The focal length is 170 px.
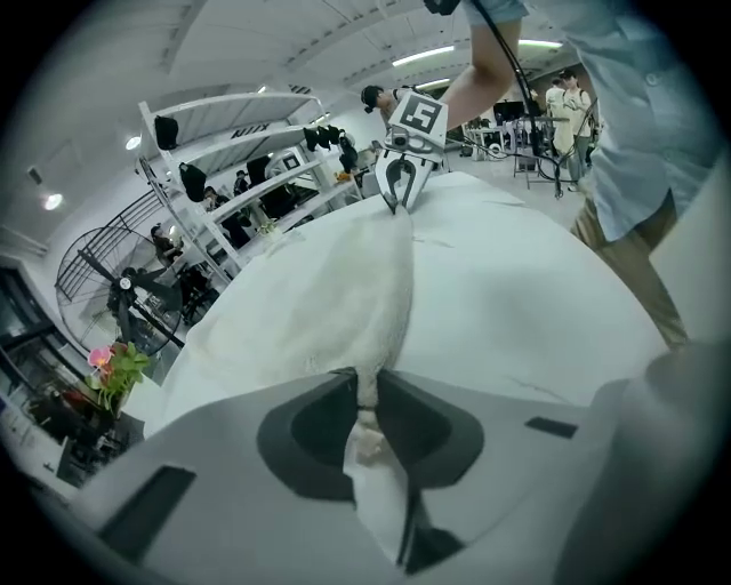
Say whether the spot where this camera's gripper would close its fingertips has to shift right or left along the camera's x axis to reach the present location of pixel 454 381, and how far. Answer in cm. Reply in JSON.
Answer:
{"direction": "right", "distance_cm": 4.7}

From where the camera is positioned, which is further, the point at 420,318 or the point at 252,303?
the point at 252,303

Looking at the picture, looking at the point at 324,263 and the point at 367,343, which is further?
the point at 324,263

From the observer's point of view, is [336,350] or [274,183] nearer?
[336,350]

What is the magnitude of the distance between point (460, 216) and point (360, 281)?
0.583 ft

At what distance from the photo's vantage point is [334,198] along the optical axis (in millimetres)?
2606

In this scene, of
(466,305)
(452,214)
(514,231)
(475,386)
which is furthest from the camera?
(452,214)

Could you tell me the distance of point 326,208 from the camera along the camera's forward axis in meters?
2.80

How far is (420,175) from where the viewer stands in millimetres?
249

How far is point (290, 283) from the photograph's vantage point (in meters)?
0.26

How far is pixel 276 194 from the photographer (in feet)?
7.58

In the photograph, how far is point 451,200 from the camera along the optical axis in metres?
0.27

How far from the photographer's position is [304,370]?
0.14m

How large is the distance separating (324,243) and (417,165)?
22.1cm

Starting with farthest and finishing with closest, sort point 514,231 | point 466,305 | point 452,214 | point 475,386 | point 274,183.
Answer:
point 274,183
point 452,214
point 514,231
point 466,305
point 475,386

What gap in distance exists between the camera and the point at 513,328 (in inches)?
3.78

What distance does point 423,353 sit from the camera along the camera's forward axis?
11.3 centimetres

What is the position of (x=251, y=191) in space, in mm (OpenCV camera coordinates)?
(-837, -720, 1045)

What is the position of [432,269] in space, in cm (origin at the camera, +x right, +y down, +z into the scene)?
(7.0, -2.0, 17.1)

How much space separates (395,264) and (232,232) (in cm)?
281.5

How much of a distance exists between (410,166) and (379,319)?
10.46 inches

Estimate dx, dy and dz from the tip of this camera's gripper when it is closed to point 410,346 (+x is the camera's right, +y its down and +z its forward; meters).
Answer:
(0.026, -0.010, 0.010)

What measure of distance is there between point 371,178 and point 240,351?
1.96 meters

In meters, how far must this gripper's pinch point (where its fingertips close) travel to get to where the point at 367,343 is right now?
0.03

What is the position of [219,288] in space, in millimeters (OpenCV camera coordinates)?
(-2174, 3, 2143)

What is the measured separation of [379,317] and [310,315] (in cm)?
8.2

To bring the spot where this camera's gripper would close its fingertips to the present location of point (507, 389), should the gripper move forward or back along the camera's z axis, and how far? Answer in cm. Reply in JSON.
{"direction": "back", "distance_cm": 3.6}
